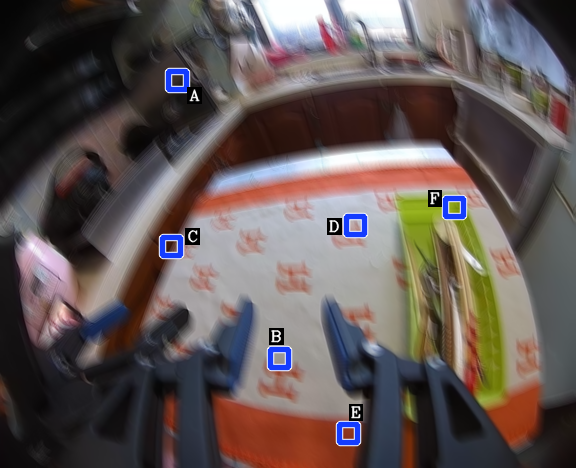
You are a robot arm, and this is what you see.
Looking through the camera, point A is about 702 mm away.
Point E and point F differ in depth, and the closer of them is point E.
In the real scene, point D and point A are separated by 1029 mm, point to point.
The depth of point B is 260 mm.
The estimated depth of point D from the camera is 356 mm.
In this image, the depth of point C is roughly 541 mm.
